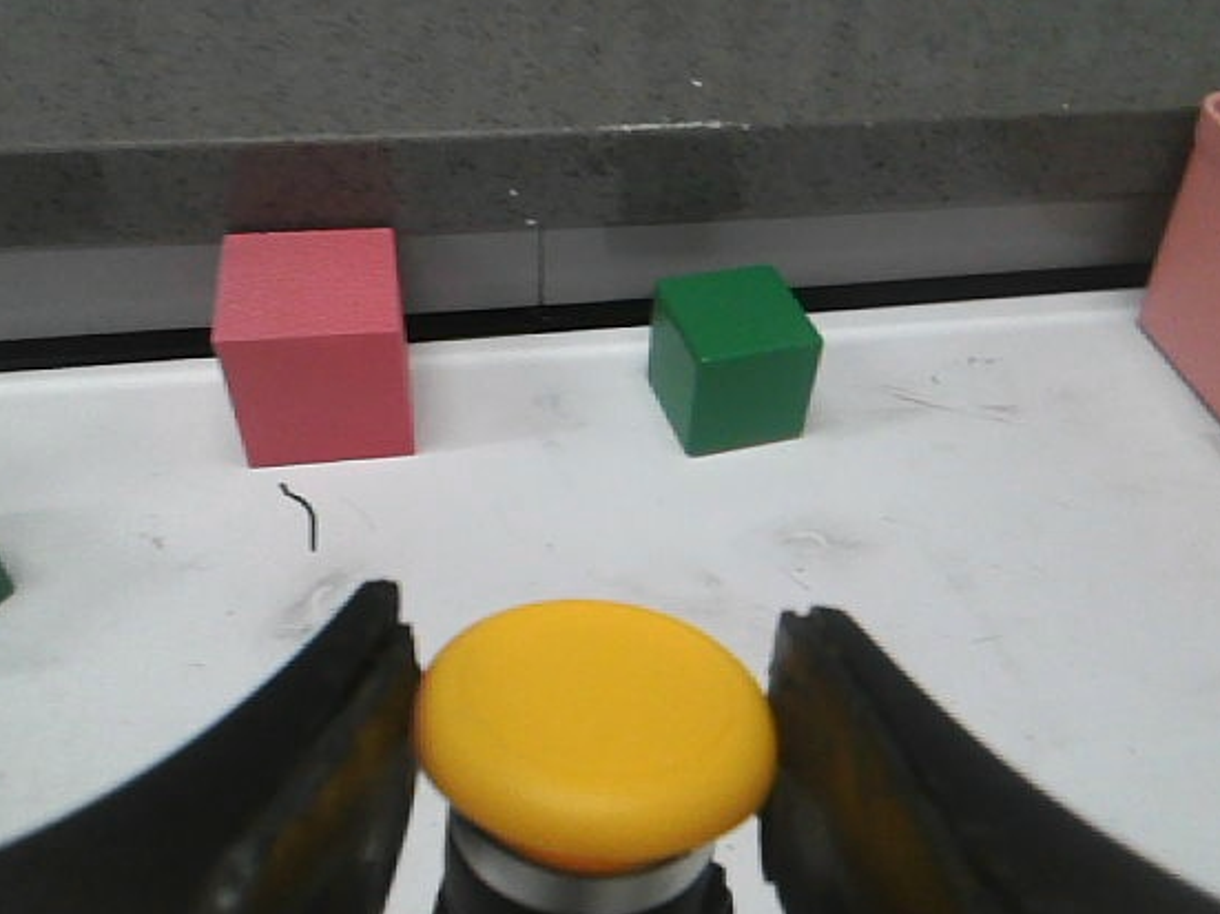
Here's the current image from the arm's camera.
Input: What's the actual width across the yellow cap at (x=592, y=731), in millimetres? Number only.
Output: 35
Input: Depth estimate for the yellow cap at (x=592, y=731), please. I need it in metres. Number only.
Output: 0.102
